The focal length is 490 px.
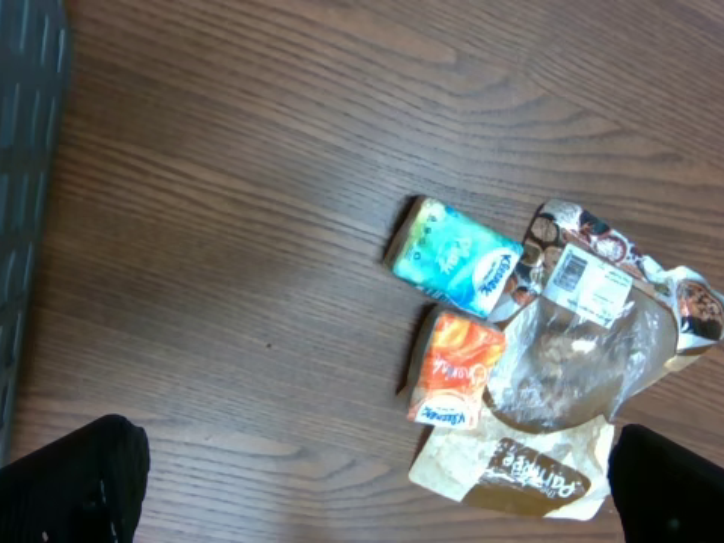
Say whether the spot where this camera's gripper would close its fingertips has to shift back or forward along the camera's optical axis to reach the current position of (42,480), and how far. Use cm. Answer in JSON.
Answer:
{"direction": "back", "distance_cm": 2.5}

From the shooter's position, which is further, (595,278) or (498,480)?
(498,480)

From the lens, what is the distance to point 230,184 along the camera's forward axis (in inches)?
11.93

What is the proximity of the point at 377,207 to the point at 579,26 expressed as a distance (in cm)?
18.1

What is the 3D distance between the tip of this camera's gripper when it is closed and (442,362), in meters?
0.227

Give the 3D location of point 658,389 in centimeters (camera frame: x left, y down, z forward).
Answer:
(-23.7, 9.5, 38.2)

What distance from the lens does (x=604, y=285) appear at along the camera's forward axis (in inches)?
12.50

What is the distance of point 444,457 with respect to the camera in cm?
34.5

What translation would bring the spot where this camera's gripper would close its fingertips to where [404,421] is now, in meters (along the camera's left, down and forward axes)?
(-0.029, 0.074, 0.256)

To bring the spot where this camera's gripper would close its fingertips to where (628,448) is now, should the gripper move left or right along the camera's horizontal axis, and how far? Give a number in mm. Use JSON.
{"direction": "right", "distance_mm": 48}

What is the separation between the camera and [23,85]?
21.2cm

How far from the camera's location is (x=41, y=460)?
7.3 centimetres

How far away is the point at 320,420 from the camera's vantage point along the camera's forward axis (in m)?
0.341

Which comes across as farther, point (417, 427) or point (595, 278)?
point (417, 427)

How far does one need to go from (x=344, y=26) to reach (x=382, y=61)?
30mm

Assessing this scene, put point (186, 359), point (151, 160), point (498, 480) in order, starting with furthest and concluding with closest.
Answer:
point (498, 480) → point (186, 359) → point (151, 160)

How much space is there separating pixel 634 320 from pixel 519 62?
186mm

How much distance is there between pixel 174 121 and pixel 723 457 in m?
0.501

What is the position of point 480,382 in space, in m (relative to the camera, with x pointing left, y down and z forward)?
(-0.078, 0.073, 0.322)

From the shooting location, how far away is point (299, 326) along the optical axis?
326 millimetres

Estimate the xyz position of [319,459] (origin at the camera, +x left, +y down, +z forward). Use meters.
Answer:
(0.030, 0.133, 0.346)

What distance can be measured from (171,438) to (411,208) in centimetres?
22.0

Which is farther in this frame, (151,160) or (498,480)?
(498,480)

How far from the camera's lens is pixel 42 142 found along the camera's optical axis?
0.252 metres

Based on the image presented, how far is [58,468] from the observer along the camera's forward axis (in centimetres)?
7.4

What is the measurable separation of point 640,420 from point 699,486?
369 mm

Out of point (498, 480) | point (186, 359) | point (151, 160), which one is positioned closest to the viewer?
point (151, 160)
